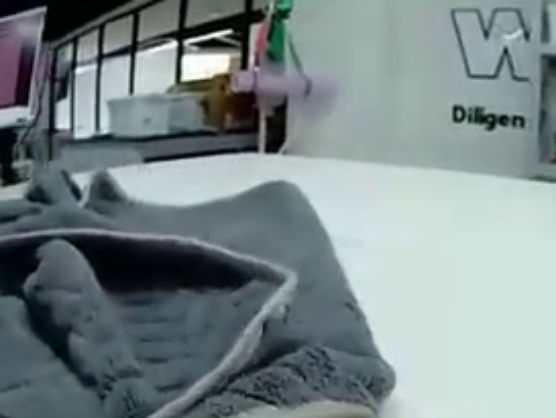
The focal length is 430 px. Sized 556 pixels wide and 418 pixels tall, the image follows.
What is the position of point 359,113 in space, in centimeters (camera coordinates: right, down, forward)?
(51.1, -62.1, 270.0)

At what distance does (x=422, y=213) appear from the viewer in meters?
0.47

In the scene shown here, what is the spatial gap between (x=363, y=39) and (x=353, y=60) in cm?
15.1

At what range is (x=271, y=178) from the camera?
2.460ft

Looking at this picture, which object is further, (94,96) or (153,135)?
(94,96)

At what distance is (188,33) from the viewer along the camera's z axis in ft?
15.13

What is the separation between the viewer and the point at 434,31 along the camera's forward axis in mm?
2462

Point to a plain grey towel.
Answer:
(108, 333)

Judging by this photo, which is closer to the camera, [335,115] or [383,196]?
[383,196]

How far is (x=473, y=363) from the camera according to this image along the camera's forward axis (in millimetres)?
169

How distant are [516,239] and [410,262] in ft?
0.45

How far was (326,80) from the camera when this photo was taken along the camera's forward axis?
2794mm

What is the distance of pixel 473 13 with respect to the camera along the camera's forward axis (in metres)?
2.29

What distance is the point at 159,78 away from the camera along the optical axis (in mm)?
5035

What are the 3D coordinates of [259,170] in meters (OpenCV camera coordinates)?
(-0.037, -0.076, 0.851)

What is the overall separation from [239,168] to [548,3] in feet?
5.42

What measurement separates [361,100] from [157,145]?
4.247 ft

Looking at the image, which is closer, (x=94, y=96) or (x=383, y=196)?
(x=383, y=196)
